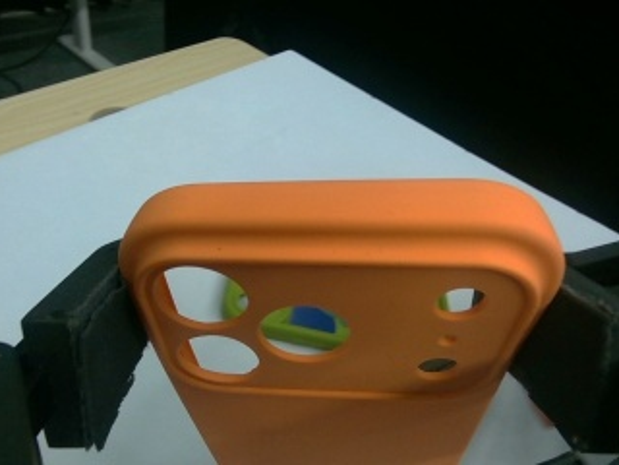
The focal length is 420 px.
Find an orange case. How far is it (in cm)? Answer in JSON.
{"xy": [356, 247], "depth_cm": 6.1}
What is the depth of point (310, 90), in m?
0.47
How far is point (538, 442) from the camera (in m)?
0.25
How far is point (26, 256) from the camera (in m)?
0.26
